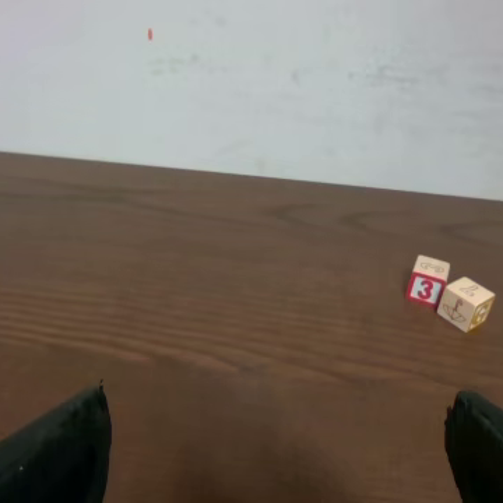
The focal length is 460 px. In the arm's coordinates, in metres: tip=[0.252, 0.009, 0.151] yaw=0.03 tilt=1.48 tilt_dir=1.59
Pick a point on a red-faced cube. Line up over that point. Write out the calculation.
Red-faced cube: at (426, 285)
Spot straight below the gripper: below the picture
Offset right in the picture ≈ 0.140 m
Offset up in the picture ≈ 0.258 m
Picture right, in the arm's axes = (cos(yaw), sin(yaw)) = (cos(0.03), sin(0.03)) = (1.000, 0.030)
Picture up, in the arm's axes = (-sin(yaw), cos(yaw)) = (-0.030, 1.000)
Move = offset right × picture right + offset up × picture up = 0.140 × (1.000, 0.030) + 0.258 × (-0.030, 1.000) = (0.132, 0.262) m
Target = tip + move = (0.252, 0.009) + (0.132, 0.262) = (0.384, 0.271) m
Length of the move = √(0.132² + 0.262²) = 0.293 m
Lined up before the move (within 0.02 m)? 0.293 ≥ 0.02, so no
